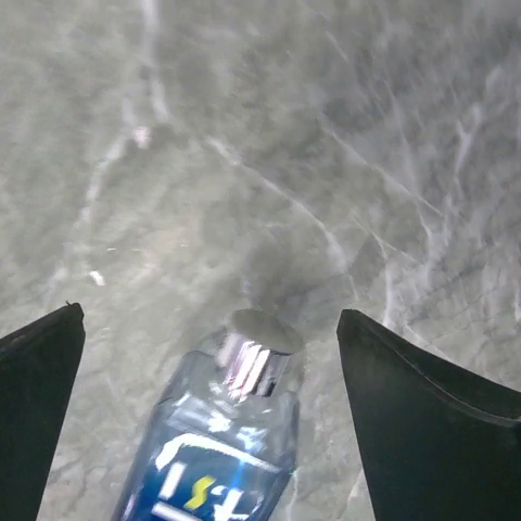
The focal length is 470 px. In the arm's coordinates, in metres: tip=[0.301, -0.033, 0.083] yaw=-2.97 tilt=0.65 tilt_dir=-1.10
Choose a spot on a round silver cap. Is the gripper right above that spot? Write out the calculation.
Round silver cap: pixel (257, 358)
Where the gripper would land: (251, 258)
Gap right in the image ≈ 0.011 m
Gap up in the image ≈ -0.027 m
Image right, in the arm's axes = (cos(yaw), sin(yaw)) = (cos(-2.97), sin(-2.97)) = (-0.985, -0.171)
Image up, in the arm's axes = (-sin(yaw), cos(yaw)) = (0.171, -0.985)
Move = gap right * image right + gap up * image up = 0.011 * (-0.985, -0.171) + (-0.027) * (0.171, -0.985) = (-0.015, 0.025) m
Target = tip + move = (0.301, -0.033) + (-0.015, 0.025) = (0.286, -0.008) m
Distance to move = sqrt((-0.015)^2 + 0.025^2) = 0.029 m
Lined up (within 0.02 m)? 0.029 >= 0.02, so no
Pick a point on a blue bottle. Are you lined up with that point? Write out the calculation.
Blue bottle: pixel (213, 467)
Where the gripper would land: (251, 258)
Gap right in the image ≈ -0.004 m
Gap up in the image ≈ -0.070 m
Image right, in the arm's axes = (cos(yaw), sin(yaw)) = (cos(-2.97), sin(-2.97)) = (-0.985, -0.171)
Image up, in the arm's axes = (-sin(yaw), cos(yaw)) = (0.171, -0.985)
Move = gap right * image right + gap up * image up = -0.004 * (-0.985, -0.171) + (-0.070) * (0.171, -0.985) = (-0.008, 0.070) m
Target = tip + move = (0.301, -0.033) + (-0.008, 0.070) = (0.293, 0.037) m
Distance to move = sqrt((-0.008)^2 + 0.070^2) = 0.070 m
Lined up (within 0.02 m)? 0.070 >= 0.02, so no
